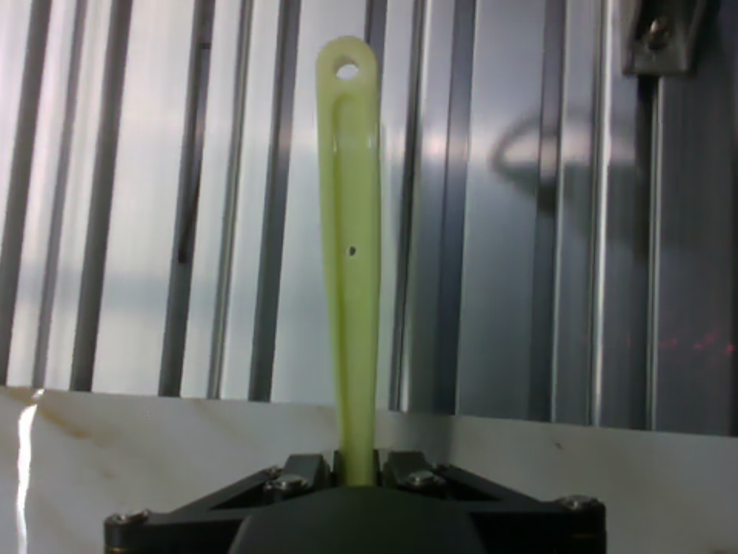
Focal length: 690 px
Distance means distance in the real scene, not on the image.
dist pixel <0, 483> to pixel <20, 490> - 0.010 metres.
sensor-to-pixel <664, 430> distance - 0.290 metres.
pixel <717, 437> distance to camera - 0.288 metres.
